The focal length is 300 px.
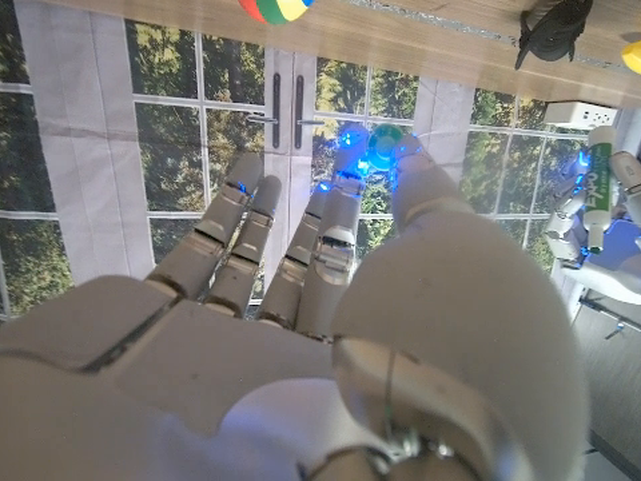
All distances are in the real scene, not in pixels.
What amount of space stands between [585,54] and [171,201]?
69.8cm

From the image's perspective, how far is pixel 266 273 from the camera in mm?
689

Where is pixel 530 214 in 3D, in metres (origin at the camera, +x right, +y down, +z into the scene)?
(0.583, -0.065, 0.848)

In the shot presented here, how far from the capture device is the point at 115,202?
56.7cm

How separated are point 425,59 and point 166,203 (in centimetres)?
53.9

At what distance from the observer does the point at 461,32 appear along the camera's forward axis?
0.40 meters

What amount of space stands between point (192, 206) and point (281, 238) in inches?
7.65

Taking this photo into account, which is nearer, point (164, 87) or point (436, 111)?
point (164, 87)

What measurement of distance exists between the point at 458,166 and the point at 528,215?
28.1 centimetres

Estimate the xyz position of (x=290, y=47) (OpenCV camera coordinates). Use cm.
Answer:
(-5.4, -31.7, 54.3)

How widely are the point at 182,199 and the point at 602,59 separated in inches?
27.96

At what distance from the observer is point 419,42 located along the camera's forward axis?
44.5cm

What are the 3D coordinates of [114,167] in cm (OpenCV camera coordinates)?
(-38.5, -12.5, 55.0)

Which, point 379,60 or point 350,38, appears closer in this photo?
point 350,38

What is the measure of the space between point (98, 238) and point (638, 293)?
797 mm

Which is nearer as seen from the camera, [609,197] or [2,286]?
[609,197]

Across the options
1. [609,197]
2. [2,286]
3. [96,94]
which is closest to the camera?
[609,197]

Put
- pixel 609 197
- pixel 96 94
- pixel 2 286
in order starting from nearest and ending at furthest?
pixel 609 197 < pixel 96 94 < pixel 2 286

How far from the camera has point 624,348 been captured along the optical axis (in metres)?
1.58

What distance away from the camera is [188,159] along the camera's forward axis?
22.81 inches

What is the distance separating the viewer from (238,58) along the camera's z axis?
1.811 feet

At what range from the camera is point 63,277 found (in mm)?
583

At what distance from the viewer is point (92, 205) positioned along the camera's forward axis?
559 mm
